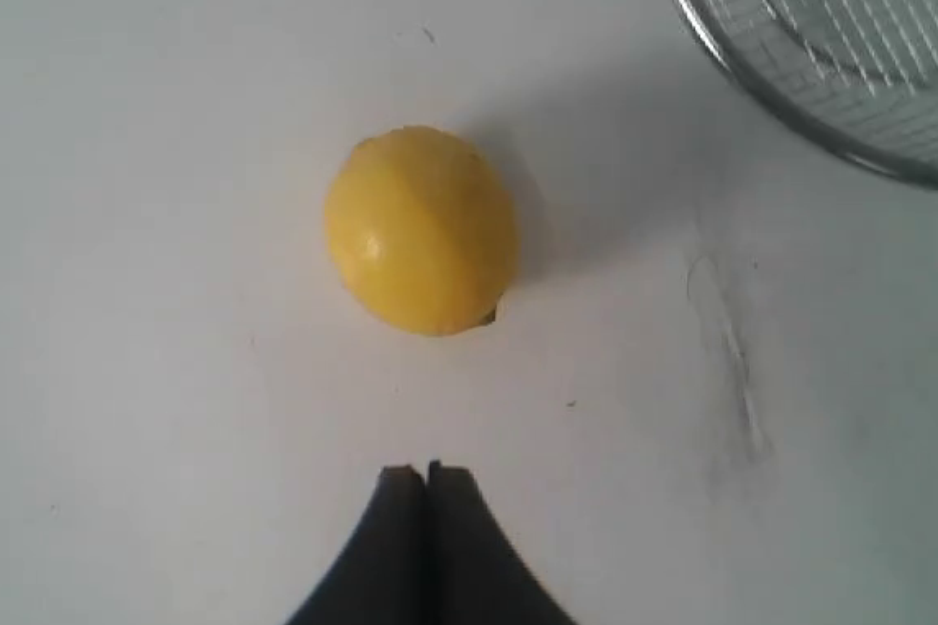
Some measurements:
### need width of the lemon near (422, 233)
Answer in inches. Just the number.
2.2

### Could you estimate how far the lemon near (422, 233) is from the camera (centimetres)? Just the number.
22.5

